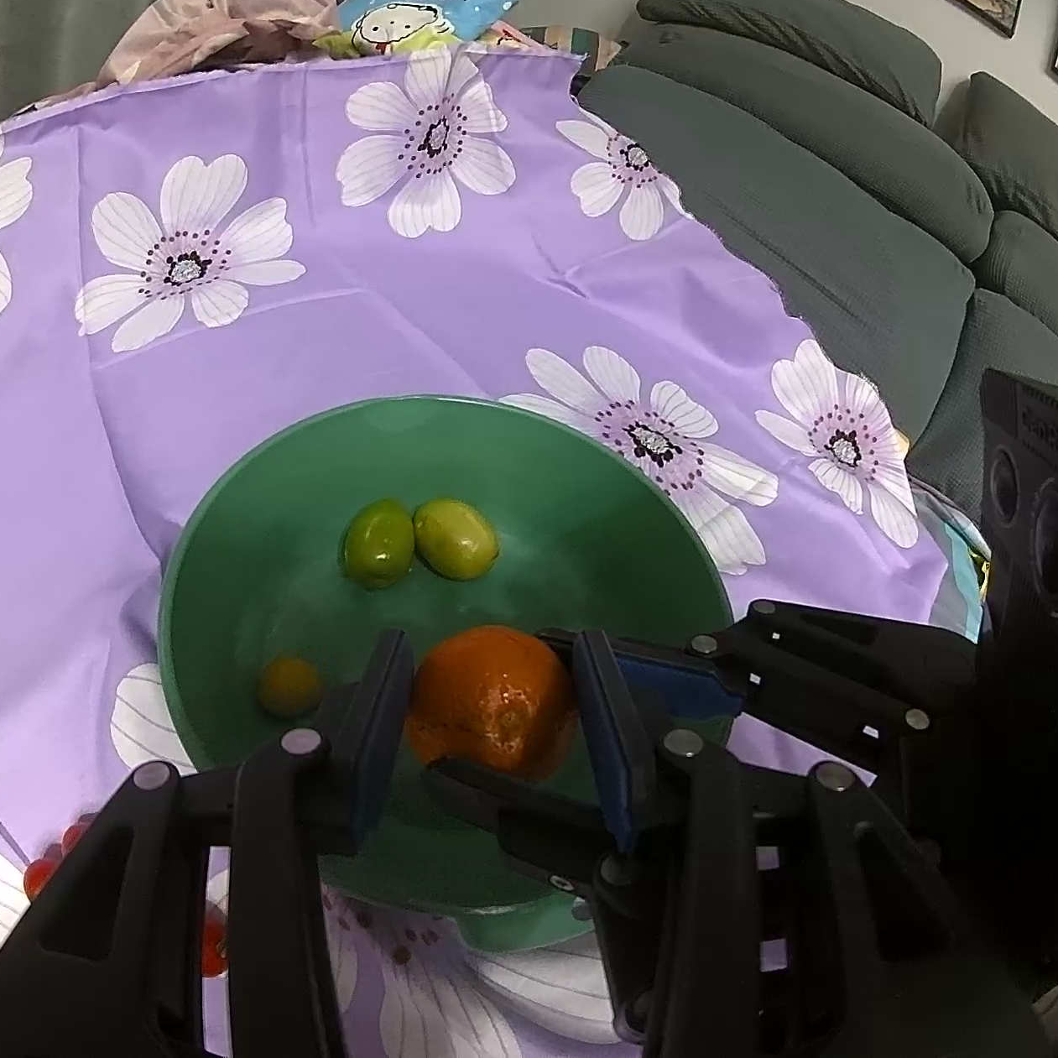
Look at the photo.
[request] In the real world, how wide is the lime at (453, 537)? A rough figure will do.
[reply] ~45 mm
[request] The lime at (453, 537) and the purple flowered cloth: which one is nearer to the camera?
[reply] the lime
[request] In three-dimensional space, how far apart are the orange at (490, 700) and the lime at (453, 537)? A rough figure will do.
[reply] ~144 mm
[request] How far off is the purple flowered cloth at (89, 302) from the green bowl at (597, 548)? A rough figure will do.
[reply] ~481 mm
